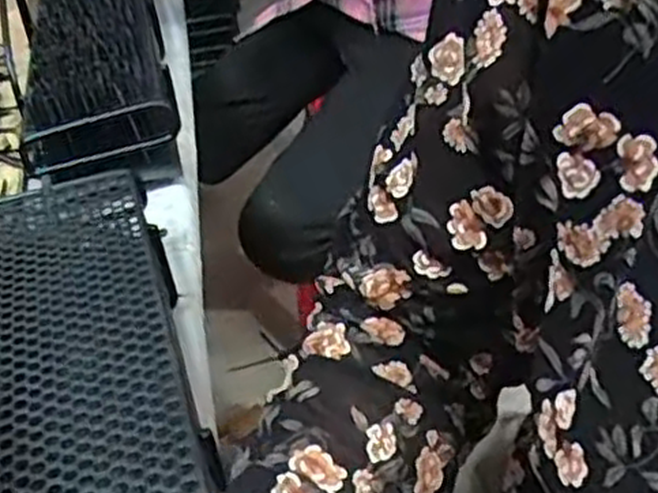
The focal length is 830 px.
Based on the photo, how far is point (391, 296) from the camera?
35.0cm

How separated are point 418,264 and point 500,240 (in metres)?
0.037

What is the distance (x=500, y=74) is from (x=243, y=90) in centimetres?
99.7

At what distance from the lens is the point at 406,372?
347 mm

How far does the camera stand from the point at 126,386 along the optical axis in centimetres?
46.9

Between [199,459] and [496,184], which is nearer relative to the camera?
[496,184]

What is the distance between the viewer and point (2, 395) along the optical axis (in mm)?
472

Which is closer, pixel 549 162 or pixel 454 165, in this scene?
pixel 549 162

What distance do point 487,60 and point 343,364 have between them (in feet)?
0.434

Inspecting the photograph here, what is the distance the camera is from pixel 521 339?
1.174 feet

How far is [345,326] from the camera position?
0.357 m

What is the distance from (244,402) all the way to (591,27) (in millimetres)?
1223

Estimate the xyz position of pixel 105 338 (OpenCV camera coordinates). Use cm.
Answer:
(-14.0, 5.8, 50.7)

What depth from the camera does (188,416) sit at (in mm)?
451

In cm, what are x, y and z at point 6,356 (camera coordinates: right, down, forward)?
(-20.3, 6.9, 49.9)

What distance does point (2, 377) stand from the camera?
0.483m

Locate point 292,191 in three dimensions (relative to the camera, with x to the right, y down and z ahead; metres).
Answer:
(-0.045, -0.063, 0.980)

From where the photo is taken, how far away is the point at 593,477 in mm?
292

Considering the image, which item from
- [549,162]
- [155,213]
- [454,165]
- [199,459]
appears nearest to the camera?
[549,162]

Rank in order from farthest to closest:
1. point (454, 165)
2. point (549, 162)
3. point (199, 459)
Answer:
1. point (199, 459)
2. point (454, 165)
3. point (549, 162)

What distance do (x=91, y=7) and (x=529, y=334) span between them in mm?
795

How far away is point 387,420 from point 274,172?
0.690 meters
